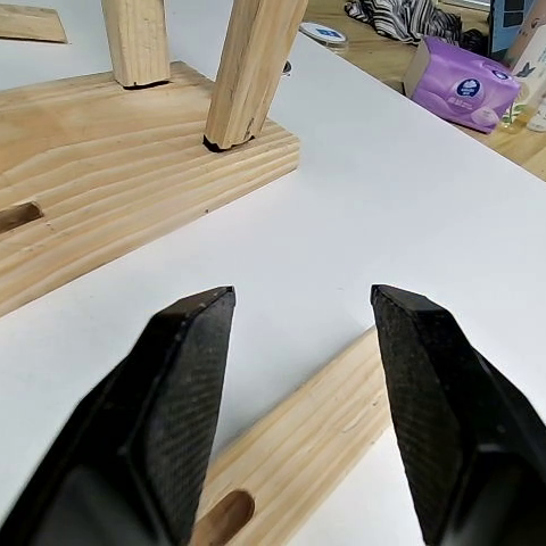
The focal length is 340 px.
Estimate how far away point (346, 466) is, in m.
0.137
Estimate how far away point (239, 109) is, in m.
0.212
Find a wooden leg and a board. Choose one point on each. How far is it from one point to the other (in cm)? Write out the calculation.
Wooden leg: pixel (263, 25), depth ≈ 17.9 cm
Board: pixel (275, 474), depth ≈ 12.8 cm
Difference in the image plane ≈ 20.5 cm
Depth difference = 17.9 − 12.8 = 5.1 cm
Straight-line distance = √(difference in the image plane² + depth difference²) = √(20.5² + 5.1²) = 21.1 cm
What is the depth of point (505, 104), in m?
0.429
